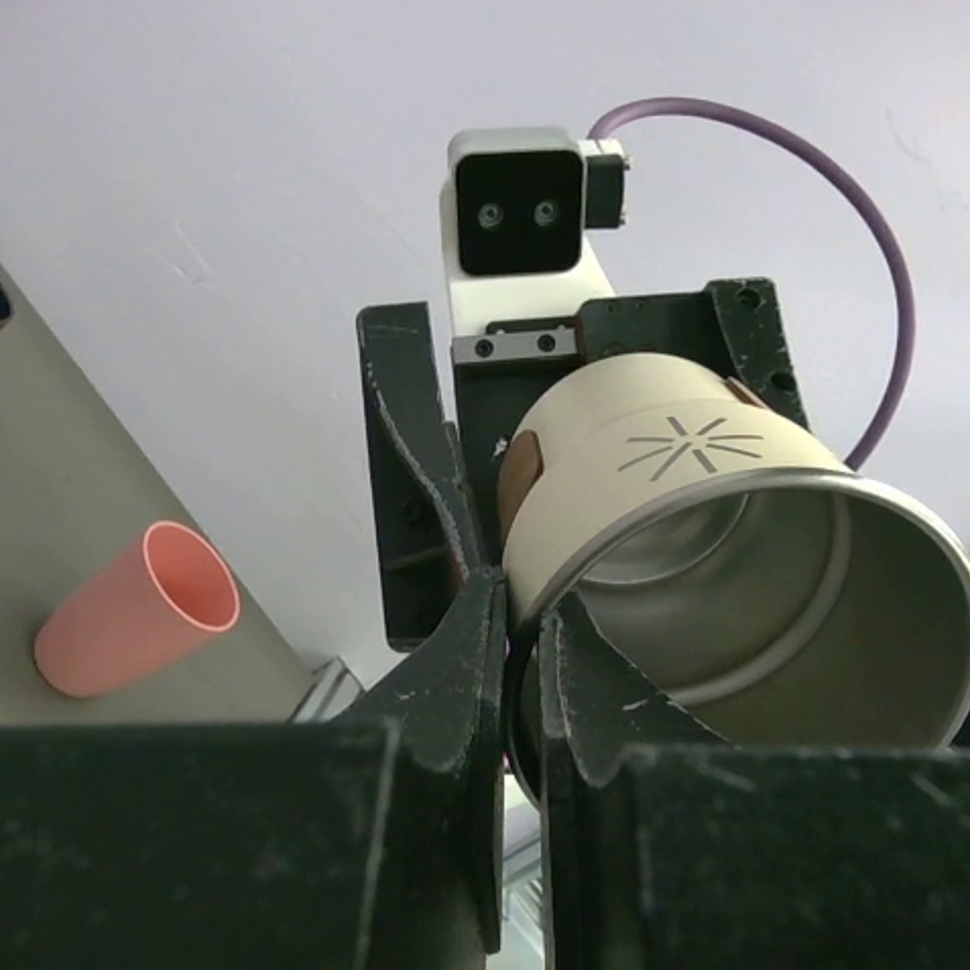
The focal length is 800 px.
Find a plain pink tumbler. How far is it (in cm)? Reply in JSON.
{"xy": [143, 633], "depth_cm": 46.2}
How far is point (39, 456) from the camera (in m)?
0.595
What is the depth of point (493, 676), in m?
0.095
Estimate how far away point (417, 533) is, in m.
0.227
